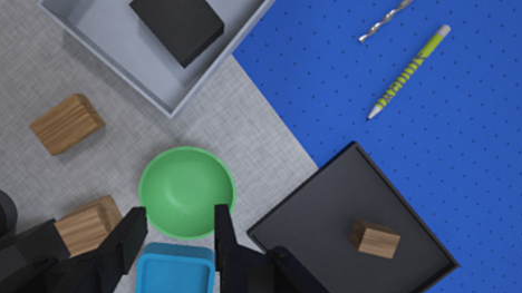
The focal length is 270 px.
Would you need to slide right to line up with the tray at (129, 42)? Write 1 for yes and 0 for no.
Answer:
0
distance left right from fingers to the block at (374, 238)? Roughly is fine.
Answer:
Right: 0.17 metres
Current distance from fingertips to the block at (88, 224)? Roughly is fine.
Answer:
Approximately 0.15 metres
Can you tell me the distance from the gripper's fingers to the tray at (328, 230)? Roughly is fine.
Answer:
Approximately 0.20 metres
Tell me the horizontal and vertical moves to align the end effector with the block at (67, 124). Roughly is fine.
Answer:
Left: 0.12 metres, up: 0.04 metres
